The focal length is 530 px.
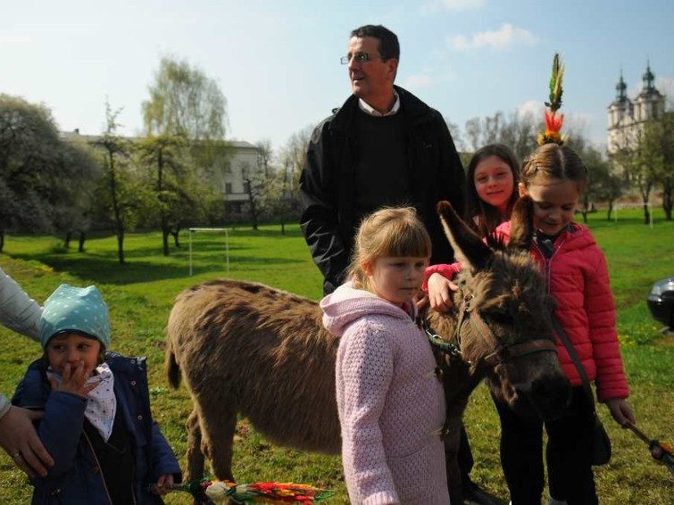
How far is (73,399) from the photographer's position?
2.05 meters

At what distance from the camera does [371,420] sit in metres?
2.05

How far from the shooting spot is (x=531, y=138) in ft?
196

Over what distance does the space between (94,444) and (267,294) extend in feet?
6.50

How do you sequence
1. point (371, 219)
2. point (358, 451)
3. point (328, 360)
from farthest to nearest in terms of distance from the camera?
point (328, 360), point (371, 219), point (358, 451)

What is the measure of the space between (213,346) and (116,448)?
1483 millimetres

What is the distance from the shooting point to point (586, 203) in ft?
175

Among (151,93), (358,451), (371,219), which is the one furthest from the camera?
(151,93)

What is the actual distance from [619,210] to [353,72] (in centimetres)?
7566

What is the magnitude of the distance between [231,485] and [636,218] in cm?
6058

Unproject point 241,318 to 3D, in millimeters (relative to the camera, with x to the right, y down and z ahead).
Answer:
(-683, 469, 3810)

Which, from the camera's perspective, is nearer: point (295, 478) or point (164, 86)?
point (295, 478)

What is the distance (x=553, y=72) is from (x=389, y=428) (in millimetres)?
2633

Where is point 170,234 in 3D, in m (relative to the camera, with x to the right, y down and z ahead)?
(-13.76, -1.52, 44.18)

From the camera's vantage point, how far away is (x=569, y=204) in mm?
2903

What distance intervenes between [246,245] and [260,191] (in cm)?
2712

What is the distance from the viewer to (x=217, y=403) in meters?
3.77

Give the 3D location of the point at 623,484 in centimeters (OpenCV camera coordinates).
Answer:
(240, 194, 445)

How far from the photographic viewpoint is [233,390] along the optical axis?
3726mm

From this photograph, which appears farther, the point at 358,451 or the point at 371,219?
the point at 371,219

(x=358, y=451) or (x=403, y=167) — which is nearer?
(x=358, y=451)

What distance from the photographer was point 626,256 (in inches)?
968

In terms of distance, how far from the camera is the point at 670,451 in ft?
8.01
